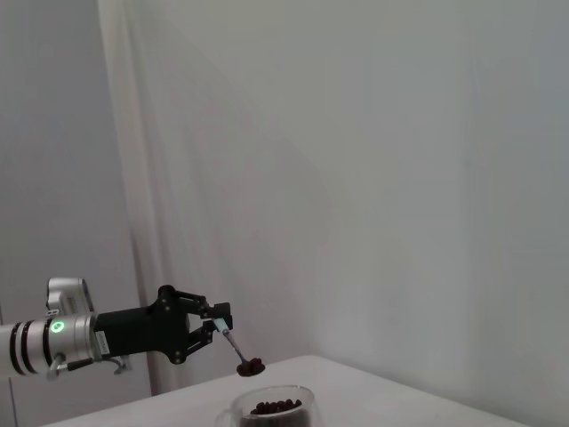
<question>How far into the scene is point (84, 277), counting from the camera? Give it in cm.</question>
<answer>I'd estimate 164.1 centimeters.</answer>
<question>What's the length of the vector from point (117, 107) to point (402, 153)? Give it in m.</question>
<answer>They're about 1.298 meters apart.</answer>
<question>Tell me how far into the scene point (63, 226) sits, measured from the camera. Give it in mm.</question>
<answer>It's 1610 millimeters away.</answer>
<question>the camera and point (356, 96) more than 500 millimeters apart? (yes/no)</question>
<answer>Yes.</answer>
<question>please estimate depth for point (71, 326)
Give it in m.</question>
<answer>Maybe 0.581 meters.</answer>
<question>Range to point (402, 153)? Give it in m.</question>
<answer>0.741 meters or so.</answer>
